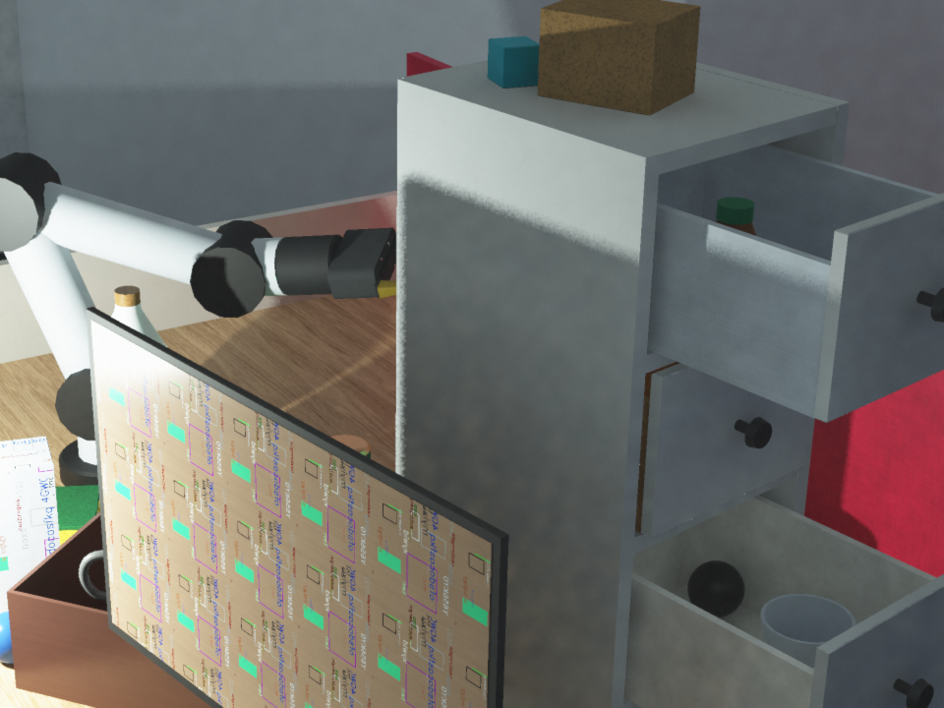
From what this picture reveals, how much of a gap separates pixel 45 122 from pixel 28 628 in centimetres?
383.1

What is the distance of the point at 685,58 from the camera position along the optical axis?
149.3 centimetres

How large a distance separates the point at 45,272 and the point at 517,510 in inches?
34.34

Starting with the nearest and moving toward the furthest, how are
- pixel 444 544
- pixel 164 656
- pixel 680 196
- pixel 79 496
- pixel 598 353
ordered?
pixel 444 544 < pixel 598 353 < pixel 680 196 < pixel 164 656 < pixel 79 496

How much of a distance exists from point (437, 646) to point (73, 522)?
0.929m

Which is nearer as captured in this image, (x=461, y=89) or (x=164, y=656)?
(x=461, y=89)

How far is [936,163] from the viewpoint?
12.960 ft

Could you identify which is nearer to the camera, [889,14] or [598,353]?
[598,353]

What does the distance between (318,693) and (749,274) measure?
521 millimetres

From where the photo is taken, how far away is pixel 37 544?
197.2 centimetres

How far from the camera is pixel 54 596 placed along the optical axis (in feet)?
6.305

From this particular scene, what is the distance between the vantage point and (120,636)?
5.800 feet

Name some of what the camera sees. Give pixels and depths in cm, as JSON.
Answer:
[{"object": "cube", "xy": [513, 62], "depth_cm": 151.8}]

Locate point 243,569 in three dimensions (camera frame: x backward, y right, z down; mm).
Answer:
(-1549, -201, 190)

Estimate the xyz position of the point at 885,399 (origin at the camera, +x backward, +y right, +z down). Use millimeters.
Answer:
(-2097, 493, 55)

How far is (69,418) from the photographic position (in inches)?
88.44

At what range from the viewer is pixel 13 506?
76.57 inches

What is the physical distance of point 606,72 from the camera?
1.463 meters
